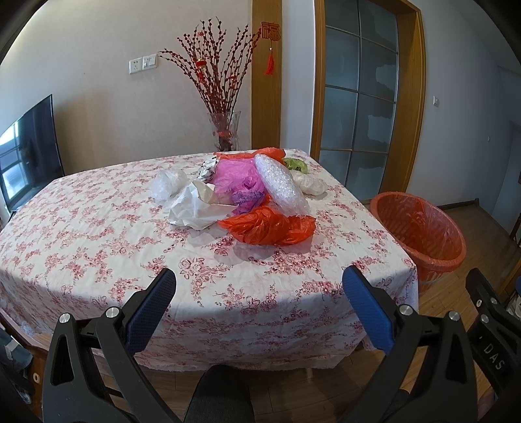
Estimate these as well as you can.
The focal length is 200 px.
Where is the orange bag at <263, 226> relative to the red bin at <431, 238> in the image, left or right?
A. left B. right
A
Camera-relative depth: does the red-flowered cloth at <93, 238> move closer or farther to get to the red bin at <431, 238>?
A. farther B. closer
A
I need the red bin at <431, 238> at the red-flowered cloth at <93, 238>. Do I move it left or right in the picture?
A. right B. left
B
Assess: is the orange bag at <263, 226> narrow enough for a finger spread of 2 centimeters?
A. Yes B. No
B
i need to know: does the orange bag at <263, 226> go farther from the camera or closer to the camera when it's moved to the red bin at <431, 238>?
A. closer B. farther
B
